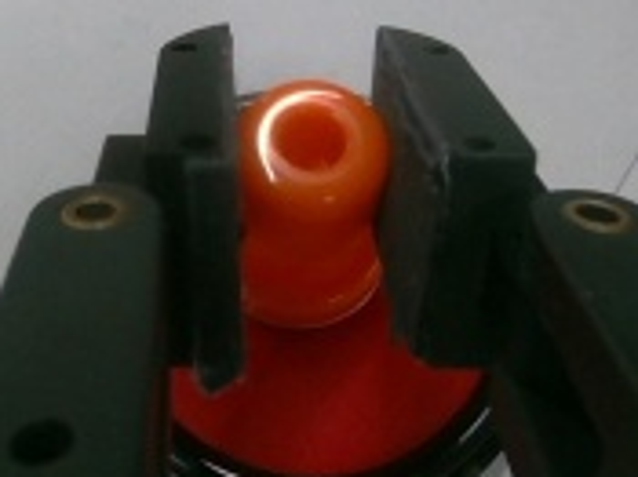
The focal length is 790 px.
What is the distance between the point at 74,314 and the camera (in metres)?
0.06

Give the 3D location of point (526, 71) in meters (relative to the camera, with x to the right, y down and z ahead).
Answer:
(0.039, -0.032, 0.151)

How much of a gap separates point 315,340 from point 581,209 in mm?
43

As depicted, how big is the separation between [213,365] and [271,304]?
0.02m

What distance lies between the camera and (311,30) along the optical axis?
0.498 feet

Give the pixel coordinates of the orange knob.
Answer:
[311, 191]

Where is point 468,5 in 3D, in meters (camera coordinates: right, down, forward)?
(0.029, -0.047, 0.157)

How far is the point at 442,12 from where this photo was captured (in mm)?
156

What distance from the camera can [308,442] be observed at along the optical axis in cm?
10.7

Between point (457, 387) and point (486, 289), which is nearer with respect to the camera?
point (486, 289)

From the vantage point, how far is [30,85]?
0.464ft

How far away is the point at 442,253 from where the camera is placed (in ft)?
0.27

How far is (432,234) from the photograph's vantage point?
0.264 ft

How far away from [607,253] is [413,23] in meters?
0.10

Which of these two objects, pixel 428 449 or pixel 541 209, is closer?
pixel 541 209

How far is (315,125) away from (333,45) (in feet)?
0.20

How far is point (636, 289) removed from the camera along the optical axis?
0.06m

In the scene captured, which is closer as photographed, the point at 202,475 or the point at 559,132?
the point at 202,475
